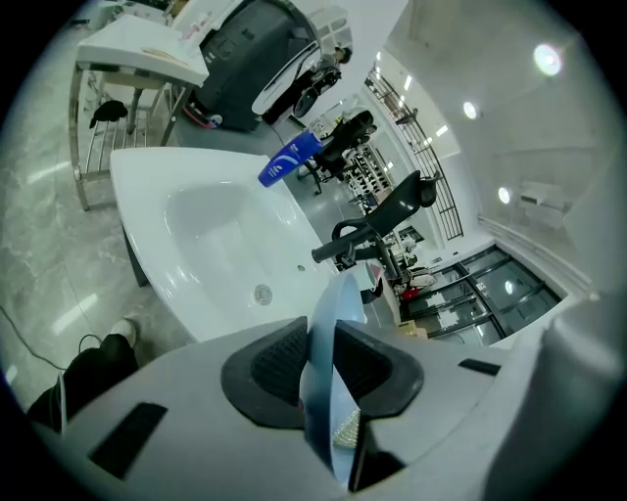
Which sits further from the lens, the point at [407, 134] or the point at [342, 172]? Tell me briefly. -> My answer is the point at [407, 134].
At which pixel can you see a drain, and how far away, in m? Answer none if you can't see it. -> [262, 293], 0.37 m
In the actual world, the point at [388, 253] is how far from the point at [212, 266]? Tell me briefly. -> Approximately 0.71 m.
